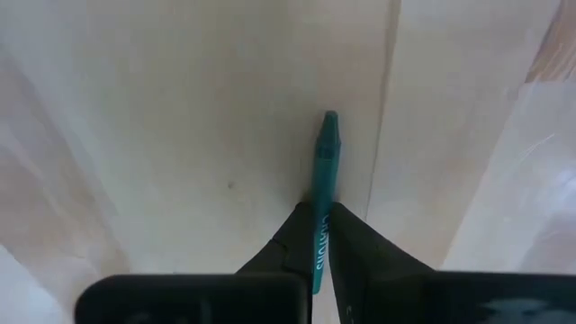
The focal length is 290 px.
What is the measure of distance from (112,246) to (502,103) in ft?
0.436

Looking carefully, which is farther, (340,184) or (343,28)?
(340,184)

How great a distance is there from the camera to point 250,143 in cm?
7.9

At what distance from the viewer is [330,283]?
126mm

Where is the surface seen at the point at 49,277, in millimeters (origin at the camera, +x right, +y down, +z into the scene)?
(-85, 41, 104)

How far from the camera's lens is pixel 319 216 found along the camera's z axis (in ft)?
0.315

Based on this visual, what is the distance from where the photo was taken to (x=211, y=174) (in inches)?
3.32

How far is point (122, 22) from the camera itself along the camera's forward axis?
0.061m

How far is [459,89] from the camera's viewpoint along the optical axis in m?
0.082

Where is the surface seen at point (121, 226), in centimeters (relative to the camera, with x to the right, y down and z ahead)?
(-5.4, 2.0, 9.4)

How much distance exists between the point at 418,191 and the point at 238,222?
6.4 cm

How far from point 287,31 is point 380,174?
0.178ft

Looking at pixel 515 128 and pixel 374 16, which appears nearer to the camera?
pixel 374 16

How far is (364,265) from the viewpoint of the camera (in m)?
0.061

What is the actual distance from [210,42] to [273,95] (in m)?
0.019

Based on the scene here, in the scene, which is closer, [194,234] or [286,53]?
[286,53]

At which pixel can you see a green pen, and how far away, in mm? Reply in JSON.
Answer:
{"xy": [325, 180], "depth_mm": 90}

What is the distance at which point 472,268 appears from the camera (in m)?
0.140
